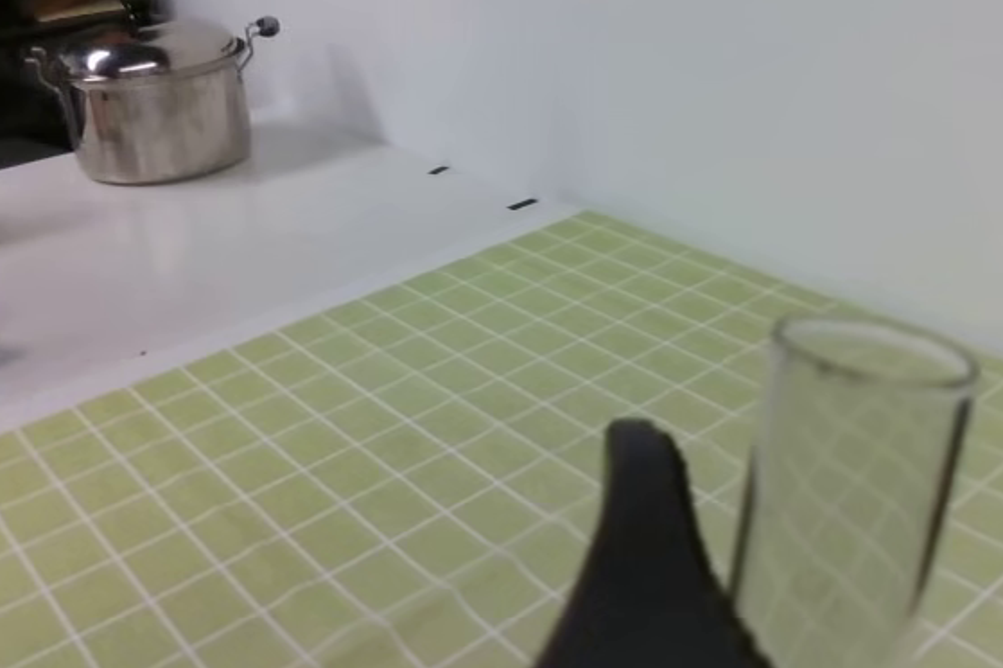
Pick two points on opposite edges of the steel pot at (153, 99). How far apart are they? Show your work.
Real span: about 15.9 cm
Opposite edges: (151, 28), (171, 181)
Span in the image = sqrt((171 - 151)^2 + (181 - 28)^2) = 154 px
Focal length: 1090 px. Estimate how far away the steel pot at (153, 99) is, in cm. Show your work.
Depth = focal length * real span / span in the image = 1090 * 15.9 / 154 = 112.5 cm
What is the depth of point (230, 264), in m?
0.943
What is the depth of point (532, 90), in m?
1.016
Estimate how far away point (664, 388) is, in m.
0.715
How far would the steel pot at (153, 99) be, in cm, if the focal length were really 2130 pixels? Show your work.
Depth = focal length * real span / span in the image = 2130 * 15.9 / 154 = 219.9 cm
